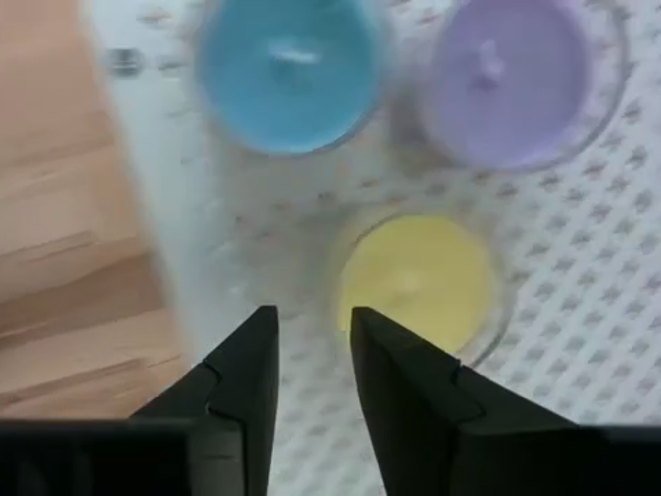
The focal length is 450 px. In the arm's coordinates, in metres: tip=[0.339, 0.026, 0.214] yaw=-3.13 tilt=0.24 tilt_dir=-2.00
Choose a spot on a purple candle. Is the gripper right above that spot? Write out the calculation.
Purple candle: at (503, 97)
Going straight down, the gripper lands at: (283, 284)
Offset right in the image ≈ 0.055 m
Offset up in the image ≈ 0.059 m
Image right, in the arm's axes = (cos(yaw), sin(yaw)) = (cos(-3.13), sin(-3.13)) = (-1.000, -0.012)
Image up, in the arm's axes = (-sin(yaw), cos(yaw)) = (0.012, -1.000)
Move = offset right * image right + offset up * image up = 0.055 * (-1.000, -0.012) + 0.059 * (0.012, -1.000) = (-0.054, -0.060) m
Target = tip + move = (0.339, 0.026) + (-0.054, -0.060) = (0.285, -0.034) m
Distance to move = sqrt((-0.054)^2 + (-0.060)^2) = 0.081 m
Lined up (within 0.02 m)? 0.081 >= 0.02, so no
